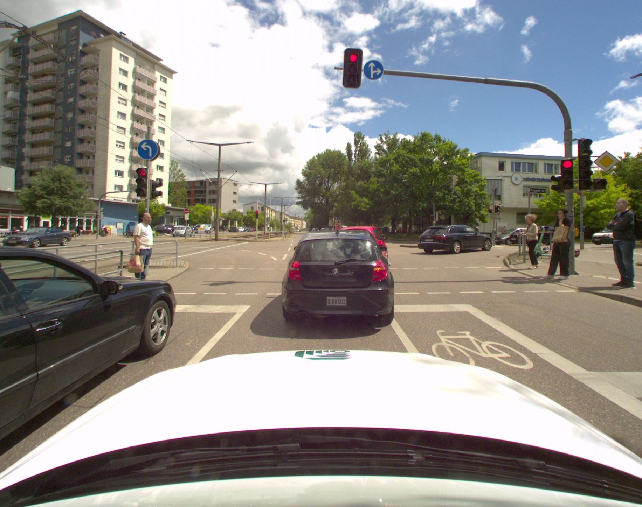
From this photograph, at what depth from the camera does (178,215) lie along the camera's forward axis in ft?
240

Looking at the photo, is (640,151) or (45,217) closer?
(640,151)

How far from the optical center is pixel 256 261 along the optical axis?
1403 centimetres

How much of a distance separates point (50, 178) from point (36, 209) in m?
4.01

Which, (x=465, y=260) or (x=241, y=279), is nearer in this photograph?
(x=241, y=279)

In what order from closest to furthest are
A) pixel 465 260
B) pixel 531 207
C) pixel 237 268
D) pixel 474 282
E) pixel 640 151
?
pixel 474 282 < pixel 237 268 < pixel 465 260 < pixel 640 151 < pixel 531 207

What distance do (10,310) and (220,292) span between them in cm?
537

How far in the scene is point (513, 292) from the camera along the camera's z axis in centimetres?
731

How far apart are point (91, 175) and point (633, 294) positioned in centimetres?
7439

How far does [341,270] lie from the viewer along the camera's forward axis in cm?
475

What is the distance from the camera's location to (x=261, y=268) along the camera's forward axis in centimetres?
1167

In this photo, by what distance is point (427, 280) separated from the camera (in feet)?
29.7

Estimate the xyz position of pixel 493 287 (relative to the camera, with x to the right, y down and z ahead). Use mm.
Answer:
(3938, 752, 7889)

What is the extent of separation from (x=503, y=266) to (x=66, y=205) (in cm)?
4885

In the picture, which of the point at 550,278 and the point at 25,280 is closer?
the point at 25,280

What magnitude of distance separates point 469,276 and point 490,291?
2156 mm

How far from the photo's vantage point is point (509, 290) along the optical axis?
7599 mm

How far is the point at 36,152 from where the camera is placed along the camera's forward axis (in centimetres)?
6363

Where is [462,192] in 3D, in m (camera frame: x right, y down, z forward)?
(14.92, -6.40, 35.56)

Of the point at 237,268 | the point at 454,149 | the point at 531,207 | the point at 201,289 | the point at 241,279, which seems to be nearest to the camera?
the point at 201,289

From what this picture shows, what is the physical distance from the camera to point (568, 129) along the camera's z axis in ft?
30.0

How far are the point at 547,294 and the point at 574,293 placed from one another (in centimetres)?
66

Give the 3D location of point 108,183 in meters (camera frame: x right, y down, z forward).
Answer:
(-38.80, -12.68, 60.78)
